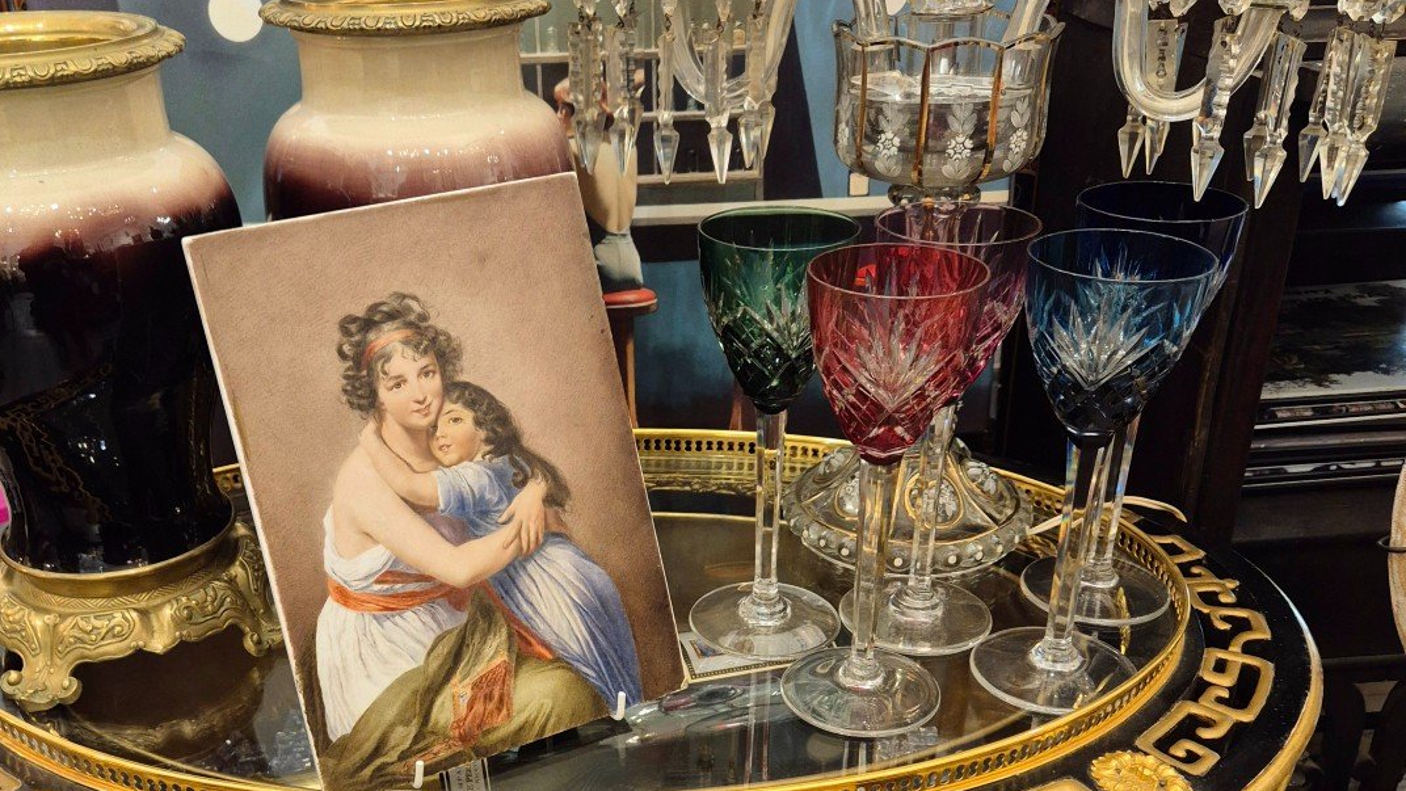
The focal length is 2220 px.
how far between the cream and burgundy vase at (x=62, y=324) and the green crystal wine glass at (x=771, y=382)
In cm, please.
Answer:
29
Report the depth value at point (x=493, y=293). In cm, please.
Answer:
86
For this image, determine the depth of point (x=445, y=194). In cm, please.
Answer:
85
How far back from the lens is the cream and burgundy vase at (x=62, y=324)? In cm, please.
Answer:
84
What's the camera's distance to the green crystal wine glass at (x=771, y=382)? In cm, please.
Answer:
93
What's the depth of the blue crystal wine glass at (x=1091, y=394) in this frame? In cm, please.
Answer:
89
